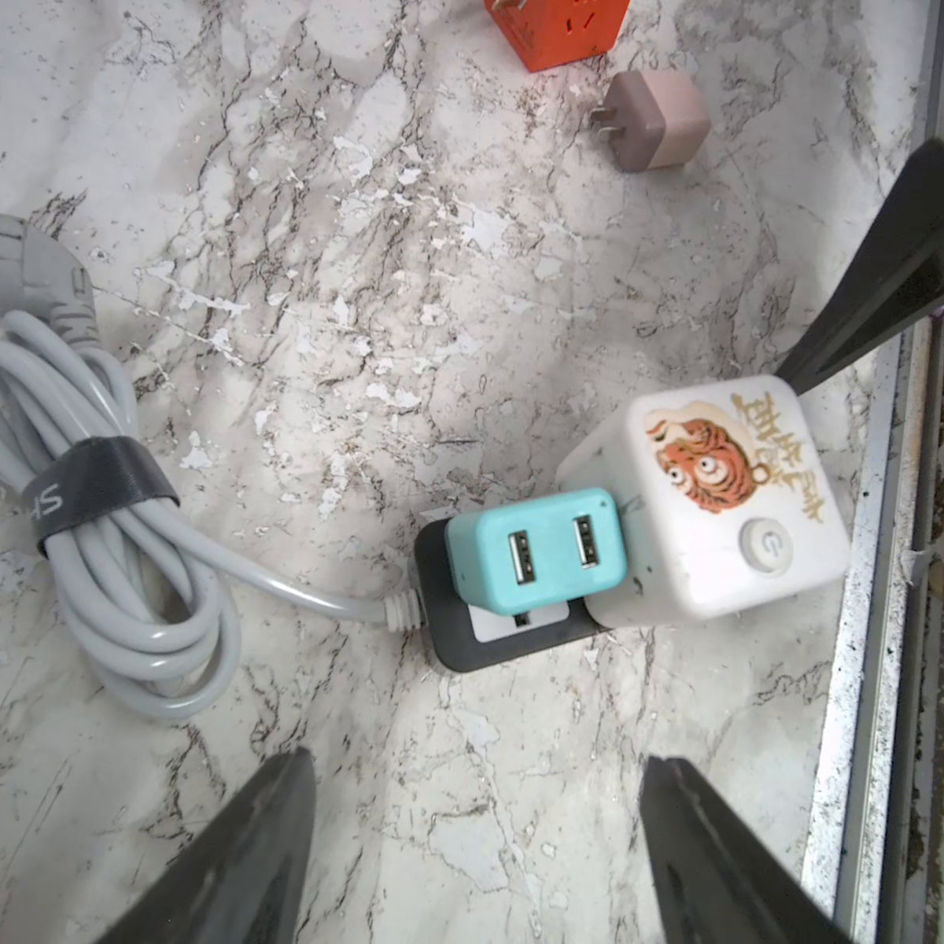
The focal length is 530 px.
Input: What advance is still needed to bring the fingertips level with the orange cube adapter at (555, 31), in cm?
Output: Approx. 29.6 centimetres
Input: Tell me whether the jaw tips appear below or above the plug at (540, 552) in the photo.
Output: Below
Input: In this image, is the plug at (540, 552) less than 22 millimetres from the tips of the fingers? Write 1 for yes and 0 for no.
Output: 0
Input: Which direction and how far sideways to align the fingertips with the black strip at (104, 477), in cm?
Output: Left 11.3 centimetres
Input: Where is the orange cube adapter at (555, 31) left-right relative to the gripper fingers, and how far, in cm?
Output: Right 4.3 centimetres
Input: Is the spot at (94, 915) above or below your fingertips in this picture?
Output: Below
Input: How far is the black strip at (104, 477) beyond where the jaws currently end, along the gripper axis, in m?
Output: Approx. 0.081 metres
